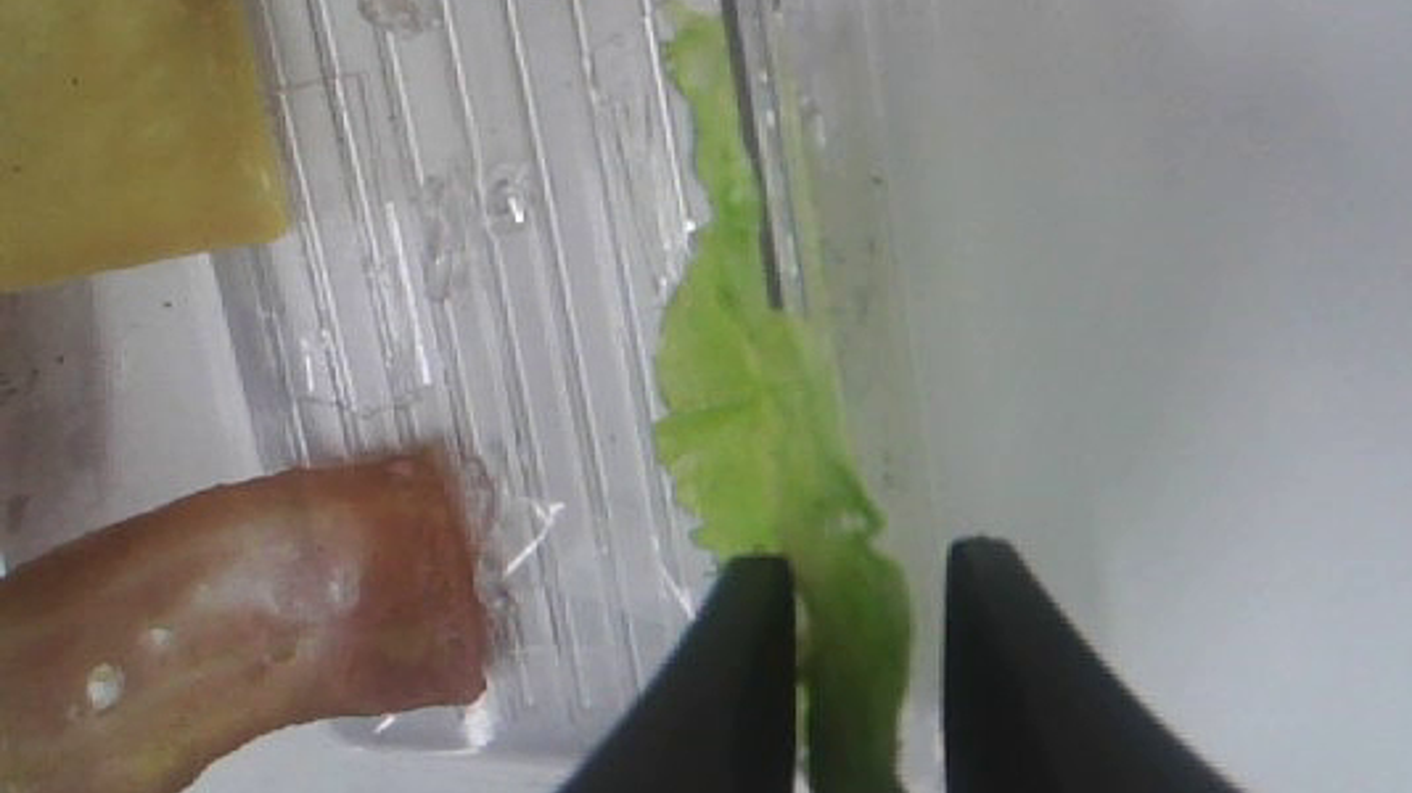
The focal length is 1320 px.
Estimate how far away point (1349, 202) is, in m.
0.152
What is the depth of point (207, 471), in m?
0.226
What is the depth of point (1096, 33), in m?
0.158
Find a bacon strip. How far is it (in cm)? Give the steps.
Pixel: (231, 614)
Edge pixels: (150, 512), (247, 741)
Size in pixels = sqrt((247 - 150)^2 + (741 - 512)^2) = 249 px
Actual size: about 4.0 cm
Depth = focal length * actual size / size in pixels = 1320 * 4.0 / 249 = 21.2 cm
